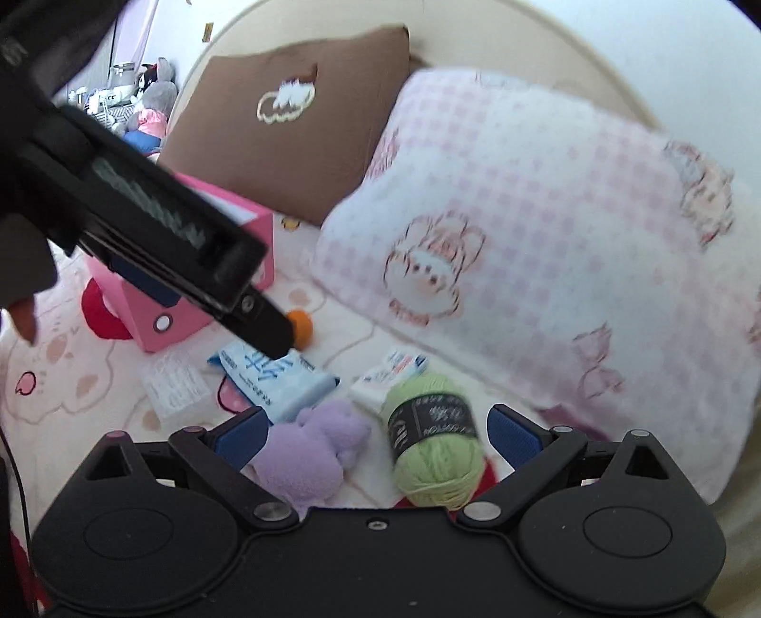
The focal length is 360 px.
Side to side, the width of the green yarn ball at (433, 442) is about 67 mm.
In terms of distance to the camera, between the blue tissue pack at (280, 380) and the green yarn ball at (433, 442) the larger belongs to the blue tissue pack.
Of the purple plush toy at (309, 451) and the pink checked pillow at (547, 247), the more distant from the viewpoint is the pink checked pillow.
Relative to the camera, the brown cushion at (295, 123) sits at a depth of 511 mm.
